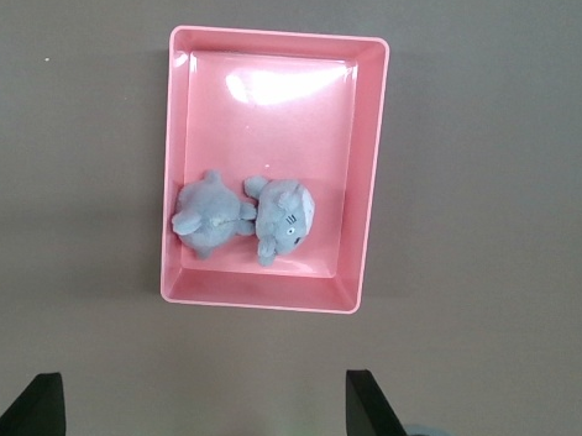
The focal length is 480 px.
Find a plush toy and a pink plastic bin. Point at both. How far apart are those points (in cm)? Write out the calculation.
Plush toy: pixel (287, 206), depth: about 57.8 cm
Pink plastic bin: pixel (276, 105), depth: about 63.0 cm
Gap across the image: about 13.3 cm
Depth gap = 63.0 - 57.8 = 5.2 cm
Total distance = sqrt(gap across the image^2 + depth gap^2) = sqrt(13.3^2 + 5.2^2) = 14.3 cm
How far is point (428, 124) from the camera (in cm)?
62.9
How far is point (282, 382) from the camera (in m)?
0.71
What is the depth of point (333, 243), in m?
0.66
